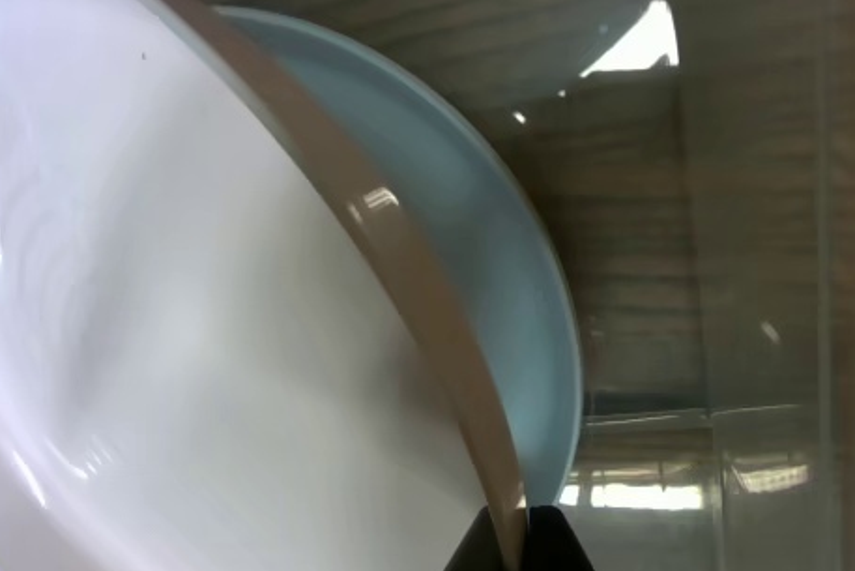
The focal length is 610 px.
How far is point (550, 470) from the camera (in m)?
0.183
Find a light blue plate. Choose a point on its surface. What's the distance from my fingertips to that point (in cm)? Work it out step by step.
Where the fingertips would meet: at (511, 542), depth ≈ 9.5 cm
Light blue plate: at (436, 161), depth ≈ 17.0 cm
Ahead = object depth - fingertip depth = 17.0 - 9.5 = 7.5 cm
Right of the fingertips ≈ -2.1 cm
Down from the fingertips ≈ -7.9 cm
Straight-line distance = √(ahead² + right² + down²) = √(7.5² + (-2.1)² + (-7.9)²) = 11.1 cm
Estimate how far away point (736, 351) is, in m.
0.177
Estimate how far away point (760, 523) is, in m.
0.193
